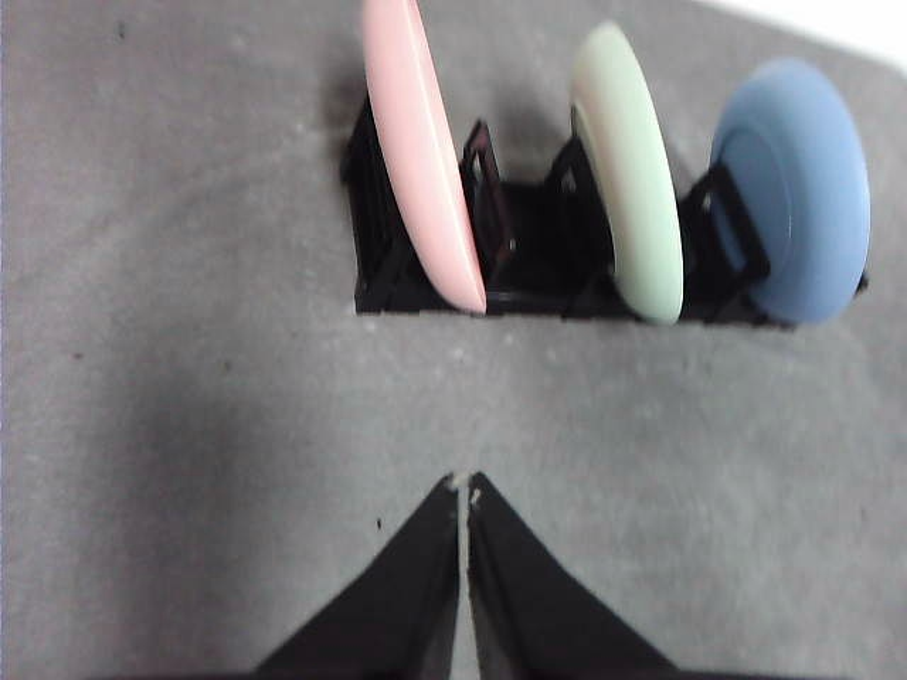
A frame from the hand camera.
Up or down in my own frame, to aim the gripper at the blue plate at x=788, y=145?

Up.

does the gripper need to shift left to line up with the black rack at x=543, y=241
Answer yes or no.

No.

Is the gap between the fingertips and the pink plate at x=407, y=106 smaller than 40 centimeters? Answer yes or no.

Yes.

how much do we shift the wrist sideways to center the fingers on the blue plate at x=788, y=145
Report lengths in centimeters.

Right: 20.6 centimeters.

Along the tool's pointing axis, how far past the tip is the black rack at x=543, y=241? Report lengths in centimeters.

38.5 centimeters.

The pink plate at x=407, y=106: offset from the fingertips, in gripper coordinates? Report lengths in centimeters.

Left: 2.8 centimeters, up: 6.8 centimeters, forward: 21.5 centimeters.

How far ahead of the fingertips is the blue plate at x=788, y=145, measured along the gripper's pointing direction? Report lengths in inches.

12.8 inches.

